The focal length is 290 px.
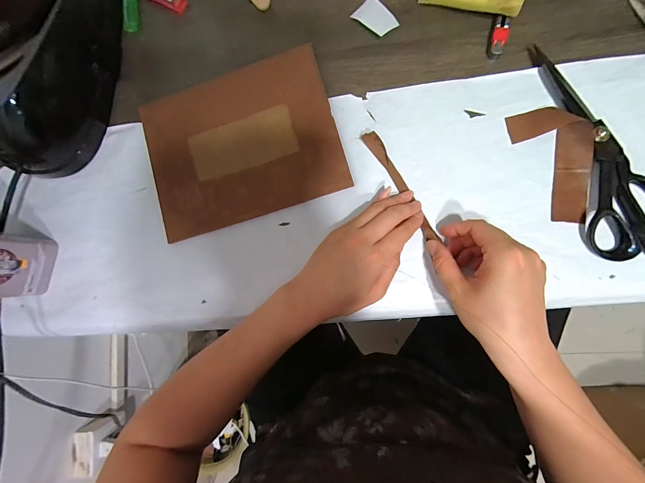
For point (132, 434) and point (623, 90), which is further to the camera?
point (623, 90)

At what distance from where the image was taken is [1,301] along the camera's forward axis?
379mm

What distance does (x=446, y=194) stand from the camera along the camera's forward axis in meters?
0.323

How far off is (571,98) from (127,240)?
0.527 metres

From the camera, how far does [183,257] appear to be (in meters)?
0.356

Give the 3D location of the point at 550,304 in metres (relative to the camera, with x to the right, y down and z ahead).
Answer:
(0.234, 0.064, 0.301)

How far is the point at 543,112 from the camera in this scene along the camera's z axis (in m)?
0.317

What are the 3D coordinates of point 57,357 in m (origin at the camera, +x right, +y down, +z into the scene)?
(-0.466, 0.205, 0.515)

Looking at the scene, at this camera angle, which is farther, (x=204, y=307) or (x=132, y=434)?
(x=204, y=307)

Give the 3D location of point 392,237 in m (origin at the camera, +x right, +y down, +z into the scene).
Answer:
(0.067, -0.003, 0.283)

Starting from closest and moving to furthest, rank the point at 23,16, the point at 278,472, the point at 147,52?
1. the point at 278,472
2. the point at 23,16
3. the point at 147,52

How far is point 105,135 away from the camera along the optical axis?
1.243 ft

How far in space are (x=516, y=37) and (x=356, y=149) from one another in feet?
0.722

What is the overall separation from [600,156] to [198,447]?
0.505 metres

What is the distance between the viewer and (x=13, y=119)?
1.035ft

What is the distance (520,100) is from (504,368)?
0.280 m

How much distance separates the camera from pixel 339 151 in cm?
34.0

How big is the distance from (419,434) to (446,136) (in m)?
0.319

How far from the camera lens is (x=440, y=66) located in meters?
0.333

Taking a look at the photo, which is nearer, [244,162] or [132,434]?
[132,434]

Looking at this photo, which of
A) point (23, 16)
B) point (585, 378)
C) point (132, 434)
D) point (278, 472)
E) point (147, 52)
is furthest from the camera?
point (585, 378)

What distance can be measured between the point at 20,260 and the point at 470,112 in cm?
53.6

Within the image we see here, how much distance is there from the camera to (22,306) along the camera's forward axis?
0.378 metres
